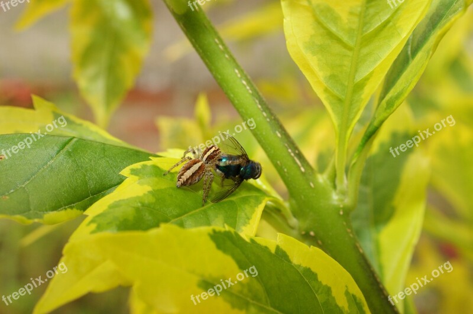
<question>I'd like the distance from the camera to the green leaf located at (x=169, y=203). Measure in cm.</question>
<answer>10.9</answer>
<question>I'd like the distance from the camera to point (x=33, y=145). Measure in cm.</question>
<answer>11.6</answer>
<question>I'd like the distance from the camera to point (x=33, y=150). Measure in cm.</question>
<answer>11.5</answer>
<question>I'd like the distance from the camera to point (x=155, y=239). Measure in cm.</question>
<answer>9.4</answer>
<question>I'd like the distance from the camera to point (x=345, y=84). Measure in cm.</question>
<answer>12.3</answer>
<question>How far is the green leaf located at (x=169, y=203) from point (x=33, y=150) in cm?</question>
<answer>2.8</answer>
<question>Point (x=345, y=84) and point (x=33, y=145): distance in cm?</question>
<answer>6.1</answer>
